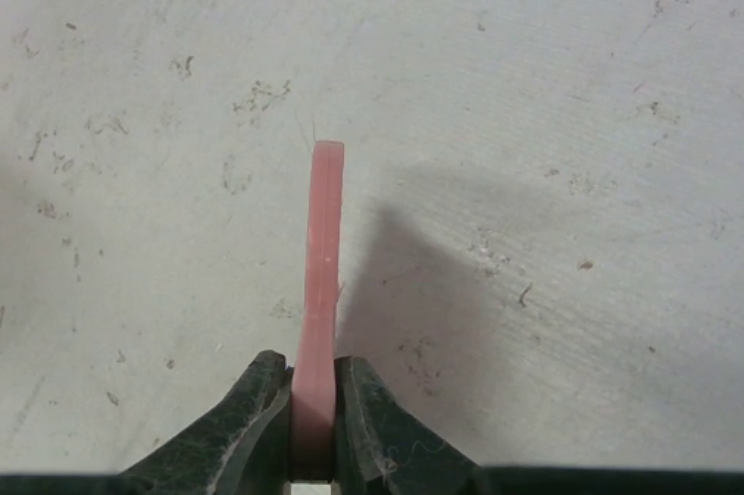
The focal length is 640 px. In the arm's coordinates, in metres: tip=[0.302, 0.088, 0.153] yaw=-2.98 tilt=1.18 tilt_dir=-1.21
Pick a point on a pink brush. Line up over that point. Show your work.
Pink brush: at (316, 348)
Going straight down, the gripper lands at: (310, 370)
Offset right in the picture ≈ 0.002 m
Offset up in the picture ≈ 0.005 m
Picture right, in the arm's axes = (cos(yaw), sin(yaw)) = (cos(-2.98), sin(-2.98)) = (-0.987, -0.161)
Picture up, in the arm's axes = (-sin(yaw), cos(yaw)) = (0.161, -0.987)
Move = offset right × picture right + offset up × picture up = 0.002 × (-0.987, -0.161) + 0.005 × (0.161, -0.987) = (-0.001, -0.005) m
Goal = tip + move = (0.302, 0.088) + (-0.001, -0.005) = (0.301, 0.083) m
Length of the move = √((-0.001)² + (-0.005)²) = 0.005 m
Already lined up (within 0.02 m)? 0.005 < 0.02, so yes
